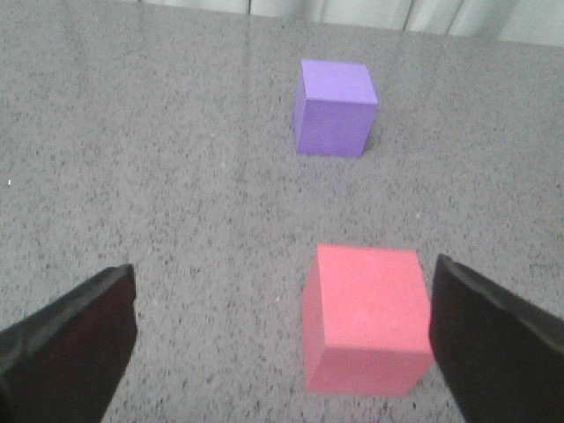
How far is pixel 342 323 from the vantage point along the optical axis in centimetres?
21.9

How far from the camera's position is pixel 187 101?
1.420 feet

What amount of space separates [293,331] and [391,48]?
0.421m

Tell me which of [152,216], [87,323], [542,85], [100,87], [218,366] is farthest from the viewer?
[542,85]

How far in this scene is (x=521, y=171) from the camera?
417mm

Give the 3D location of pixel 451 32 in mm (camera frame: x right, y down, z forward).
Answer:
(237, -225, 612)

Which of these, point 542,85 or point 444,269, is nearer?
point 444,269

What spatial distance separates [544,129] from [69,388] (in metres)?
0.521

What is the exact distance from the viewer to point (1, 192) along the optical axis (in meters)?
0.328

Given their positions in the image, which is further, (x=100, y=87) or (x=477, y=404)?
(x=100, y=87)

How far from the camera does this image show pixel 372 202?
365 millimetres

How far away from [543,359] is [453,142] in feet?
1.308

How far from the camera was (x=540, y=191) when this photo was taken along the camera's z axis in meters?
0.400

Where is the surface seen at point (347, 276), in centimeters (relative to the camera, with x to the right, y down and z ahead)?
(3.6, 4.6, 23.8)

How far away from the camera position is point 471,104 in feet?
1.606

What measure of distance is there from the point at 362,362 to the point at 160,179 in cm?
21.8

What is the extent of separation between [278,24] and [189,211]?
0.343 metres

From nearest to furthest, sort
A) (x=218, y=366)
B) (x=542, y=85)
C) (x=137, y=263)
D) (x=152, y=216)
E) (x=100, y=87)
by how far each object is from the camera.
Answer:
1. (x=218, y=366)
2. (x=137, y=263)
3. (x=152, y=216)
4. (x=100, y=87)
5. (x=542, y=85)

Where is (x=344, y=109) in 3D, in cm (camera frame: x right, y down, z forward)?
(5.2, -6.9, 36.3)

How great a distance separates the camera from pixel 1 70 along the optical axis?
1.424 feet

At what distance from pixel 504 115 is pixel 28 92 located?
19.38 inches

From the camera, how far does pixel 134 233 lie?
316 mm

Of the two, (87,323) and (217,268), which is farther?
(217,268)
